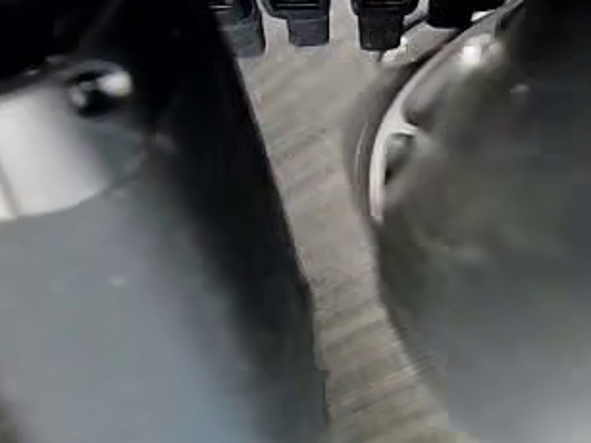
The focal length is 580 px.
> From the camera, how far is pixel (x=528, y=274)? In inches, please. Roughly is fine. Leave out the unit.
3
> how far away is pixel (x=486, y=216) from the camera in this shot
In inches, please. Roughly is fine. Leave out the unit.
3
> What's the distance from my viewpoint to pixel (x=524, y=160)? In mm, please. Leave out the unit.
74
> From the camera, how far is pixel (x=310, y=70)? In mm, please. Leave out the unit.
630
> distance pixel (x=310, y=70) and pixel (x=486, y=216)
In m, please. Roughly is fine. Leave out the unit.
0.58
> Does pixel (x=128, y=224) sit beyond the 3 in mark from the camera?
no
